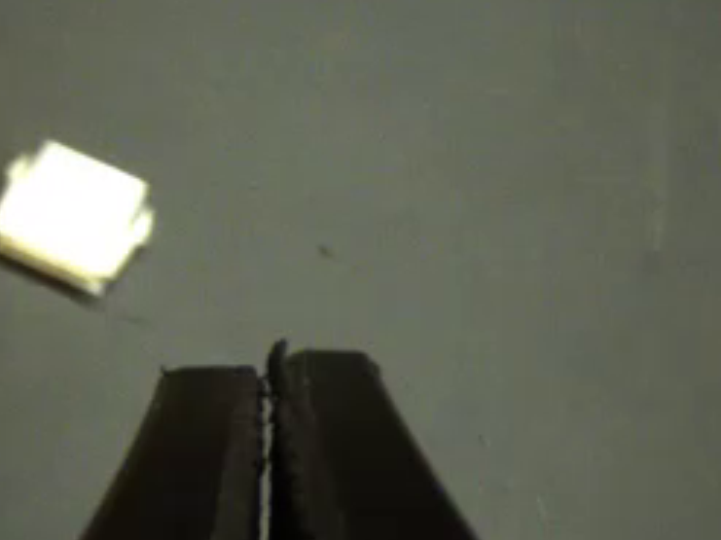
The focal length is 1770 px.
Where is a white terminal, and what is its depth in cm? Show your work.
Pixel: (71, 220)
Edge pixels: (5, 188), (139, 247)
Size in the image = sqrt((139 - 5)^2 + (247 - 188)^2) = 146 px
True size: about 2.5 cm
Depth = focal length * true size / size in the image = 1770 * 2.5 / 146 = 30.3 cm
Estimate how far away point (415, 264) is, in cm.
30.9
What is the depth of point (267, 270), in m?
0.305
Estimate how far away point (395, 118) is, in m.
0.322
